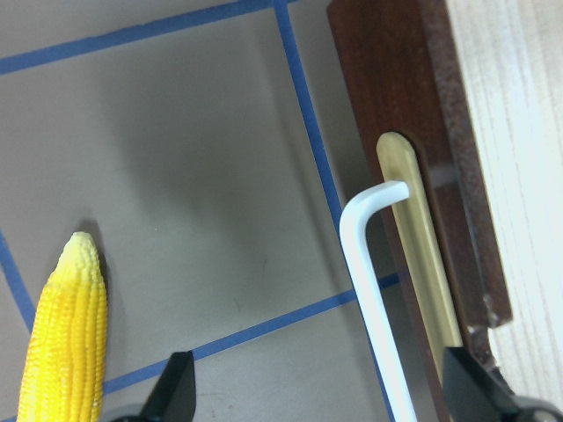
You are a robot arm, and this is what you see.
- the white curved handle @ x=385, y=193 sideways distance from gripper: right: 1.3 in
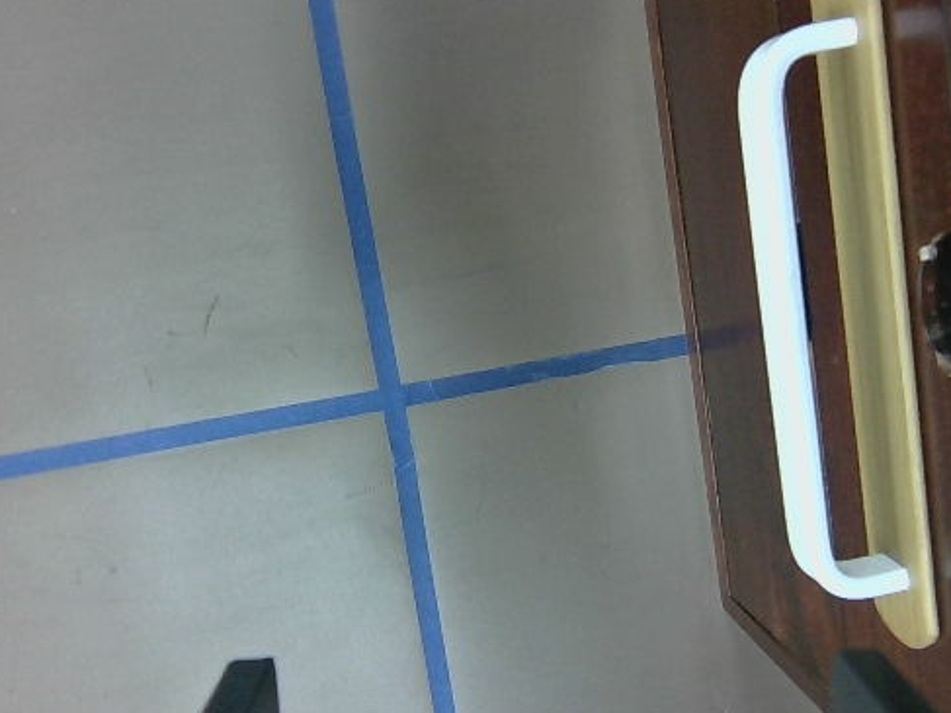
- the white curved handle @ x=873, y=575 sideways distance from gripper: right: 4.1 in
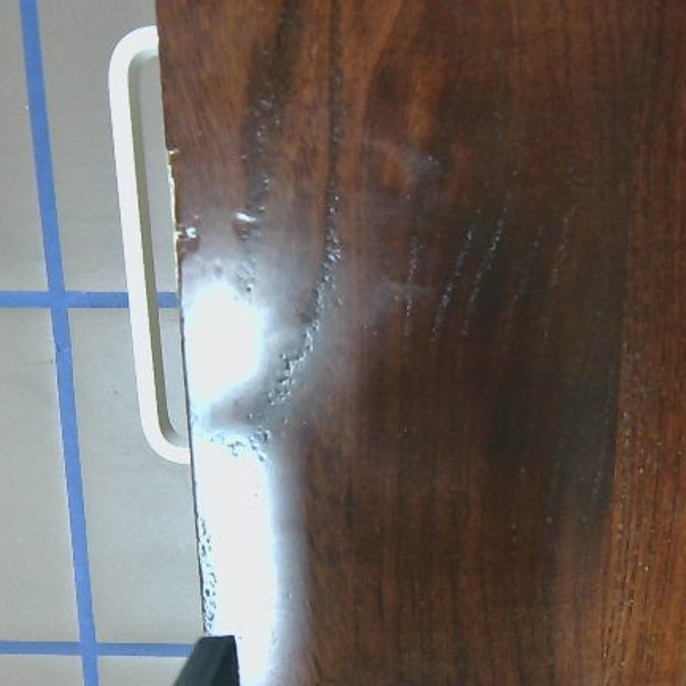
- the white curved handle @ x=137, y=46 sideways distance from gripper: left: 4.3 in
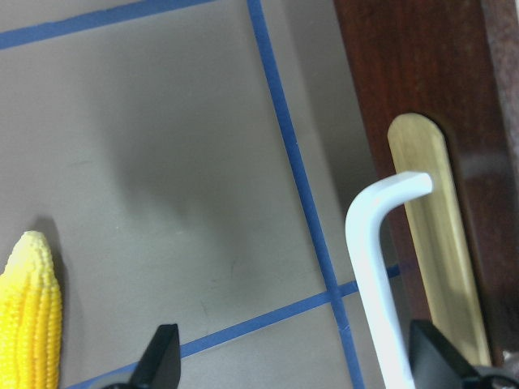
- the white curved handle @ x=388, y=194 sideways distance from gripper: right: 1.4 in
